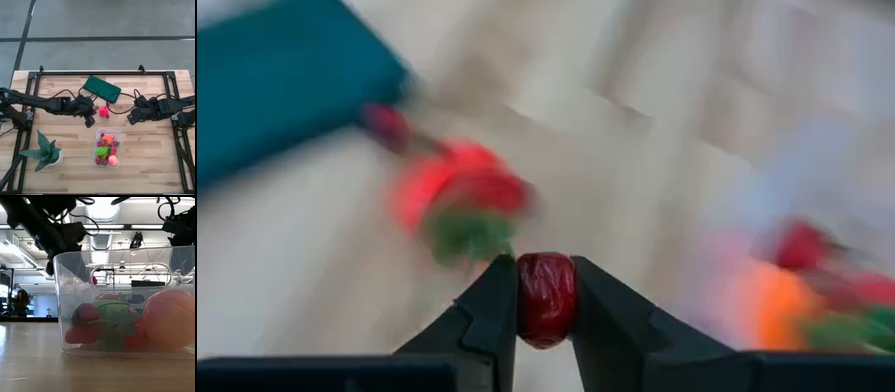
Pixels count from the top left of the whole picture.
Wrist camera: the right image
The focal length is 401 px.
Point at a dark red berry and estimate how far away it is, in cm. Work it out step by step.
Position in the image: (545, 300)
Opposite edges: (546, 252), (548, 346)
Size in the image = √((548 − 546)² + (346 − 252)²) = 94 px
Actual size ≈ 2.2 cm
Depth = focal length × actual size / size in the image = 401 × 2.2 / 94 = 9.4 cm
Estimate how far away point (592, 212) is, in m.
0.25
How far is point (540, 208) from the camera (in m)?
0.24
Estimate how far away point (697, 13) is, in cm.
34.2
